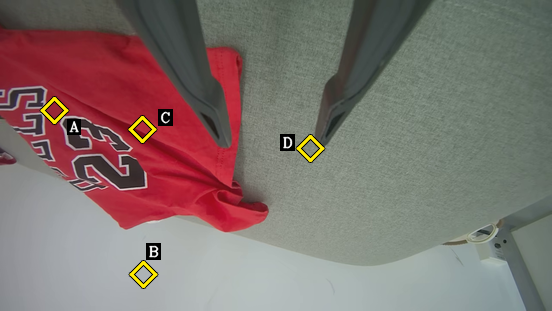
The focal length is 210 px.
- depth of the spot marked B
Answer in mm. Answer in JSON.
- {"answer_mm": 495}
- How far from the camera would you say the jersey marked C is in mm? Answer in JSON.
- {"answer_mm": 182}
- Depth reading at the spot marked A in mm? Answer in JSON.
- {"answer_mm": 192}
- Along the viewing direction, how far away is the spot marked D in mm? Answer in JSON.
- {"answer_mm": 191}
